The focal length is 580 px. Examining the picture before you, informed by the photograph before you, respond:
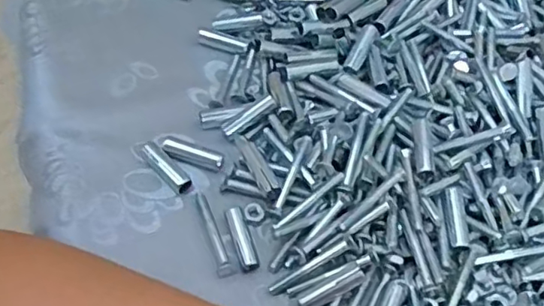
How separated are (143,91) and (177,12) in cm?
8.4

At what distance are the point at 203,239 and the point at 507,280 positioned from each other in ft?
0.605

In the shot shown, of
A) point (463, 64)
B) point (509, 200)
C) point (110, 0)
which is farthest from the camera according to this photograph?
point (110, 0)

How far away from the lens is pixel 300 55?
42.7cm

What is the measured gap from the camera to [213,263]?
1.093 feet

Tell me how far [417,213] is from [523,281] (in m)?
0.073

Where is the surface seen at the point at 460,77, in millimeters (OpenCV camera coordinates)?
(132, -53, 406)

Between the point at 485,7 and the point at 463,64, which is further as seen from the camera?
the point at 485,7

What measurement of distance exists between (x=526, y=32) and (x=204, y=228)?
0.291m

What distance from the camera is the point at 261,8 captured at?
0.459m

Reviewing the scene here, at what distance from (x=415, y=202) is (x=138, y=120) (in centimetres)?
18.9

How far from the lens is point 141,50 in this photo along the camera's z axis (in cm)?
42.9

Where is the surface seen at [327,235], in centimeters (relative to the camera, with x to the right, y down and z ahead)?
(3.3, 4.9, 34.3)

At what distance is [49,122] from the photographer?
1.283ft

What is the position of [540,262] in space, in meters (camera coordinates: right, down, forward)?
(0.159, 0.065, 0.344)

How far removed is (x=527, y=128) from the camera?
394 mm

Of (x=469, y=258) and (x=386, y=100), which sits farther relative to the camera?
(x=386, y=100)

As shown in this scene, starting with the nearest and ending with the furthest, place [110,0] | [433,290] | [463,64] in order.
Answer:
[433,290] → [463,64] → [110,0]

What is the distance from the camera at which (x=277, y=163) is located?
1.259 feet

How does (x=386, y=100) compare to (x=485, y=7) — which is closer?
(x=386, y=100)

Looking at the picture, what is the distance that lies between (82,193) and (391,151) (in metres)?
0.198

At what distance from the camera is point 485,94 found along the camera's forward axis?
398mm

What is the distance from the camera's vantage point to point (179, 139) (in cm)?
37.9
